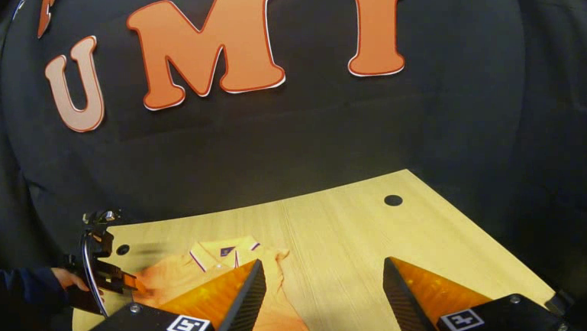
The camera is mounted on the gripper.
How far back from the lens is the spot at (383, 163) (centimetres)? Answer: Its depth is about 75.3 centimetres.
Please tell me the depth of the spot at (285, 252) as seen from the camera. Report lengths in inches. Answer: Around 21.1 inches.
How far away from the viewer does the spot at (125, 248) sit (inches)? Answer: About 23.5 inches from the camera.
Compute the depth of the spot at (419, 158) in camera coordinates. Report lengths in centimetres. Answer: The depth is 77.2 centimetres.
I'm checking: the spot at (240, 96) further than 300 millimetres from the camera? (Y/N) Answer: Y.
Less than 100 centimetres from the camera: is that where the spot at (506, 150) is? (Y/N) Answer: Y.
